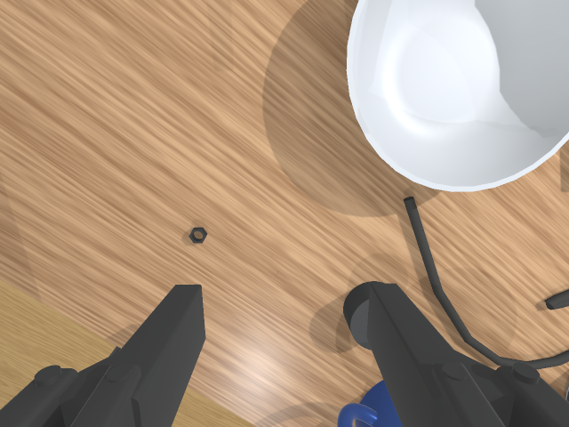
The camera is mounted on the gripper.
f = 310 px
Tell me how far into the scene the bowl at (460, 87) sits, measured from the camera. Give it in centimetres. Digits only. 18.5
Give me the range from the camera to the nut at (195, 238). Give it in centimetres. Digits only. 20.1
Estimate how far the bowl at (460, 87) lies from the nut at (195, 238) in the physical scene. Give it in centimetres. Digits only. 19.0
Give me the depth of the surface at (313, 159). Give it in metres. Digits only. 0.195
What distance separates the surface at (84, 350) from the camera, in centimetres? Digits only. 125.7
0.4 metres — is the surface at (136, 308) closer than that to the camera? Yep
